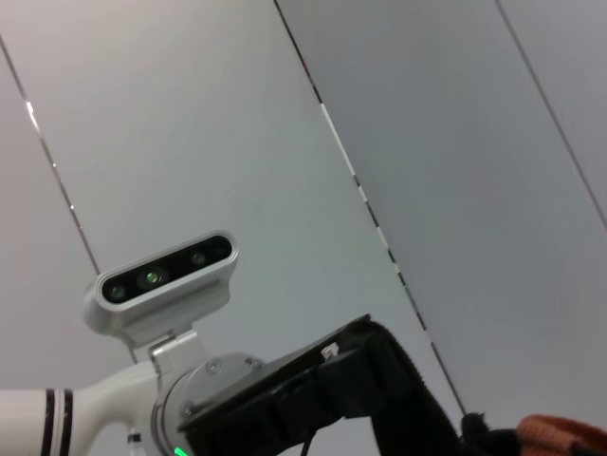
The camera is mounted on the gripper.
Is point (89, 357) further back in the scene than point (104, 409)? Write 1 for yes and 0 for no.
1

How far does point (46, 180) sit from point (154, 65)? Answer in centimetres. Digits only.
24.0

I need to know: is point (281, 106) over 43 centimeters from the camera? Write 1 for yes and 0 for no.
1

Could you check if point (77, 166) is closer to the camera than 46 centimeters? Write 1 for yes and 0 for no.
0

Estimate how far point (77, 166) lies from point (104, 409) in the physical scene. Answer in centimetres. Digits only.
54.1

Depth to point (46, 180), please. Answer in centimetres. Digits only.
83.4

